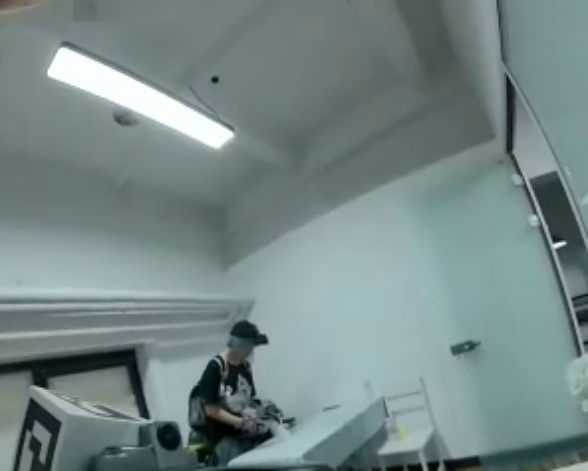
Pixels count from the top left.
| greater camera distance (the surface at (193,285), the surface at (473,295)) | The surface at (193,285) |
| point-to-point distance the surface at (473,70)–the surface at (394,237) | 1.42m |
| farther object (the surface at (445,60) | the surface at (473,70)) | The surface at (445,60) |
| the surface at (430,102) z-depth | 2.49m |
| the surface at (354,273) depth (from camera) | 2.51m |
